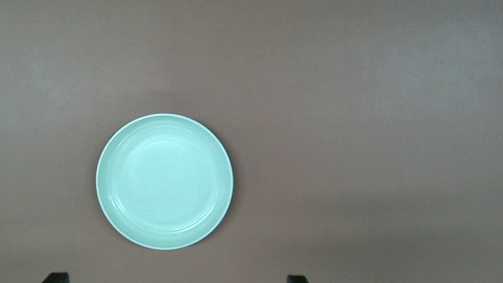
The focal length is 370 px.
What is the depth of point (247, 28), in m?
0.54
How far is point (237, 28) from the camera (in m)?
0.54
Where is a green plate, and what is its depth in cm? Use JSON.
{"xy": [165, 181], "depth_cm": 55.2}
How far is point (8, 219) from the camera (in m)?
0.57
